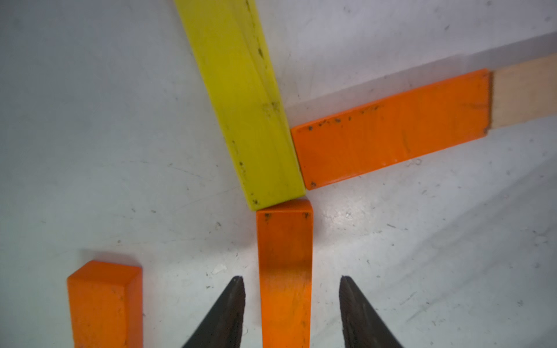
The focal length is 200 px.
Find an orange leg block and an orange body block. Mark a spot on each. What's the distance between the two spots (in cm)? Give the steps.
Orange leg block: at (285, 241), depth ~ 9.8 cm
Orange body block: at (392, 126), depth ~ 8.6 cm
Gap in the image plane ~ 7.0 cm
Depth gap = 9.8 - 8.6 = 1.2 cm
Distance = sqrt(gap in the image plane**2 + depth gap**2) = sqrt(7.0**2 + 1.2**2) = 7.1 cm
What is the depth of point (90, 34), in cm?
8.3
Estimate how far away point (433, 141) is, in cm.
8.9
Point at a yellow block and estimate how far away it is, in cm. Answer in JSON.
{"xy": [250, 105], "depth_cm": 8.0}
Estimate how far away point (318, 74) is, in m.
0.092
